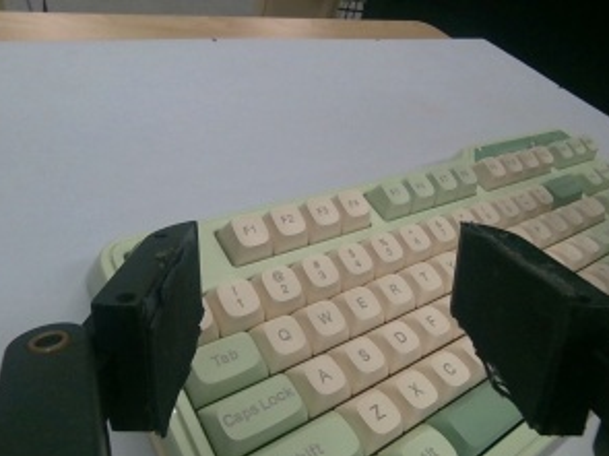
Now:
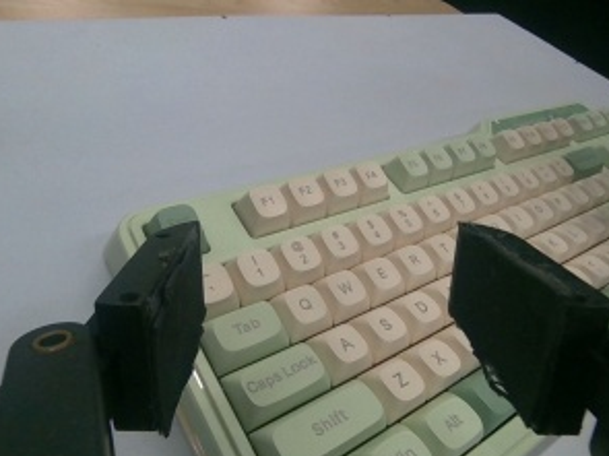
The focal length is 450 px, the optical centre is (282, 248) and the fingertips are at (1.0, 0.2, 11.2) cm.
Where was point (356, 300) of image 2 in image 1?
[335, 330]
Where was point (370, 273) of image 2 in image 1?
[350, 302]
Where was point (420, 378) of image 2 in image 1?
[396, 410]
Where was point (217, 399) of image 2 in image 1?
[194, 432]
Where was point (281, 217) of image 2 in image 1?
[263, 246]
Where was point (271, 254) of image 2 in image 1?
[251, 284]
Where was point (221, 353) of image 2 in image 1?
[199, 386]
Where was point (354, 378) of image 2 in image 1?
[331, 409]
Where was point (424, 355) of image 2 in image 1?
[401, 387]
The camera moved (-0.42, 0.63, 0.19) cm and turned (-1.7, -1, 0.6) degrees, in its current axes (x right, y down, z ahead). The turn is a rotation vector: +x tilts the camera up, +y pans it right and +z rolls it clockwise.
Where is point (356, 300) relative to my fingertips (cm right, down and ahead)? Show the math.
In image 1: (335, 330)
Lens distortion: small
Without the rotation = (335, 330) rotated by (1.7, 1, -0.6) degrees = (343, 316)
Parallax in y = 316 - 300 = 16 px
Pixels from centre = 316 - 248 = 68 px
Depth = (focal length × move down - pixels from centre × move ahead) / parallax = (450 × 0.63 - 68 × 0.19) / 16 = (283.5 - 12.92) / 16 = 270.58 / 16 = 16.9 cm
Right of the camera = (x - centre x) × depth / focal length = (356 - 282) × 16.9 / 450 = 2.8 cm
Down from the camera = (y - centre y) × depth / focal length = (300 - 248) × 16.9 / 450 = 2.0 cm
Offset = (right, down, depth) - fingertips = (2.8, 2.0, 16.9) - (1.0, 0.2, 11.2) = (1.8, 1.8, 5.7) cm
Between the fingers? no
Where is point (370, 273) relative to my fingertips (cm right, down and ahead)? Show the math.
In image 1: (350, 302)
Lens distortion: small
Without the rotation = (350, 302) rotated by (1.7, 1, -0.6) degrees = (358, 288)
Parallax in y = 288 - 273 = 15 px
Pixels from centre = 288 - 248 = 40 px
Depth = (focal length × move down - pixels from centre × move ahead) / parallax = (450 × 0.63 - 40 × 0.19) / 15 = (283.5 - 7.6) / 15 = 275.9 / 15 = 18.4 cm
Right of the camera = (x - centre x) × depth / focal length = (370 - 282) × 18.4 / 450 = 3.6 cm
Down from the camera = (y - centre y) × depth / focal length = (273 - 248) × 18.4 / 450 = 1.0 cm
Offset = (right, down, depth) - fingertips = (3.6, 1.0, 18.4) - (1.0, 0.2, 11.2) = (2.6, 0.8, 7.2) cm
Between the fingers? no
